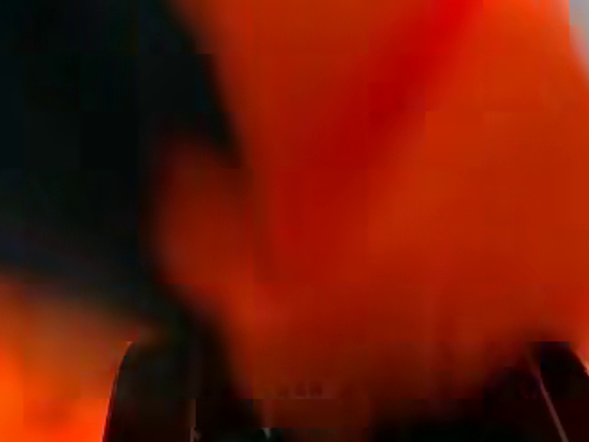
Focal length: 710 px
Please report the distance between the lens and point (510,306). Report lengths in meters. Answer in a sentence.
The depth at point (510,306) is 0.076 meters.
distance from camera to point (284,299), in meters? Answer in a sentence.
In camera coordinates, point (284,299) has a depth of 0.073 meters.
So how far away from us is point (392,320) in this picture, in meters? Answer in a sentence.
The distance between the lens and point (392,320) is 0.074 meters.
So is point (577,282) further from the camera than 0.1 meters, would you say?
no
the depth at point (471,414), in meters? Answer in a sentence.
Relative to the camera, point (471,414) sits at a depth of 0.075 meters.
Guess how far point (412,415) is from the lens. Report lengths in meters. Answer in a sentence.
The distance from the camera to point (412,415) comes out to 0.074 meters.
